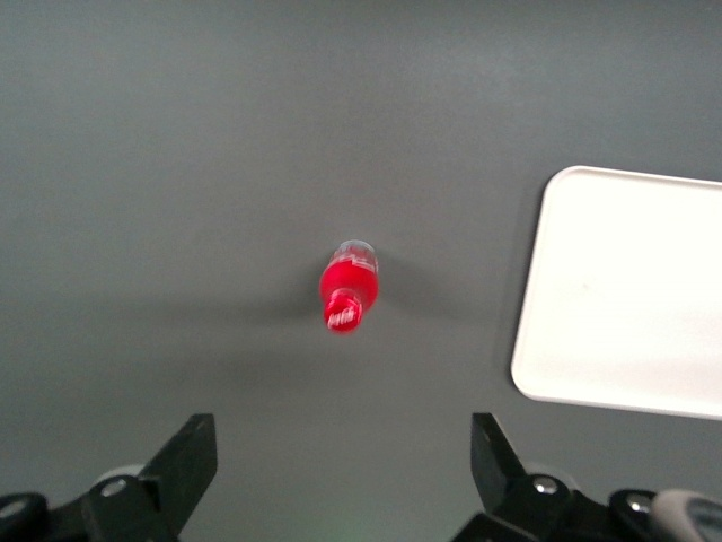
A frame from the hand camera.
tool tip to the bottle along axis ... 171 mm.
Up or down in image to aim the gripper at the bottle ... Up.
